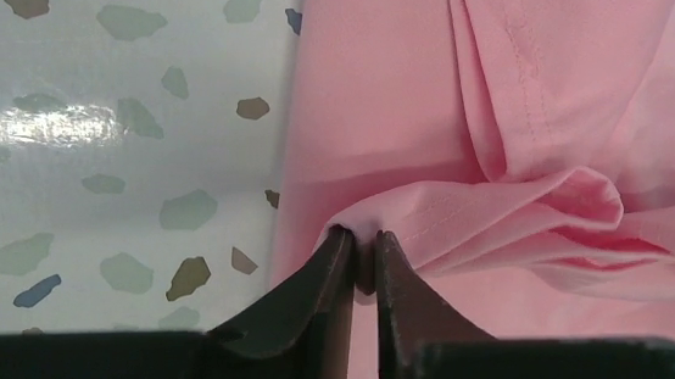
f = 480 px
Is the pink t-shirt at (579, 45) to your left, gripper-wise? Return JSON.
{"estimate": false}
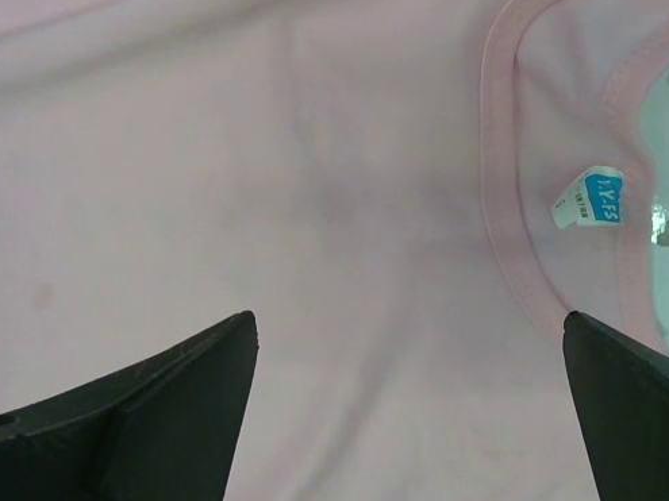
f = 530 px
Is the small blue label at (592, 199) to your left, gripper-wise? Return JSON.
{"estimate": false}
